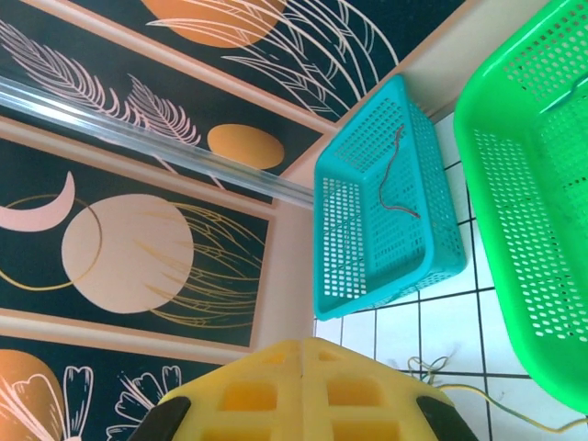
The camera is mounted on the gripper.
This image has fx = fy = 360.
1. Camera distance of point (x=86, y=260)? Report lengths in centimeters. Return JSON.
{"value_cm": 70.3}
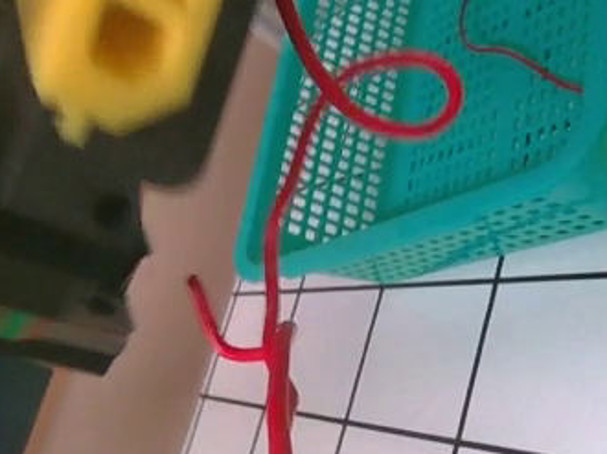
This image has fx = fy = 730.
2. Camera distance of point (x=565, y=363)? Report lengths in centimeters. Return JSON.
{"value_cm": 37.9}
